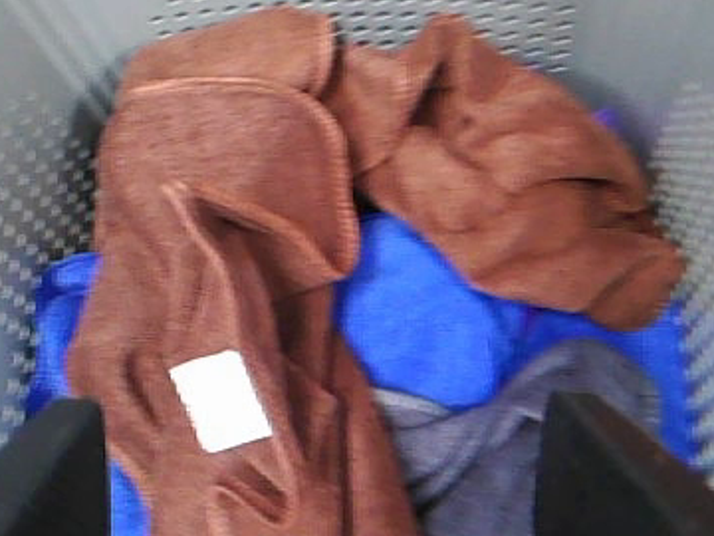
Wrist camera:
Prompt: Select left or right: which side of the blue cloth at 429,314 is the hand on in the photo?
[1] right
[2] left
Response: [2]

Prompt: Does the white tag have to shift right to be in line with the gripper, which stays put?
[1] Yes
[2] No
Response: [1]

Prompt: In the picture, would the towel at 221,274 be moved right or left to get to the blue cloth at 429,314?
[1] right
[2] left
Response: [1]

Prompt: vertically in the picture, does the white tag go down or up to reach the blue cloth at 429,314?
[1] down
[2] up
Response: [2]

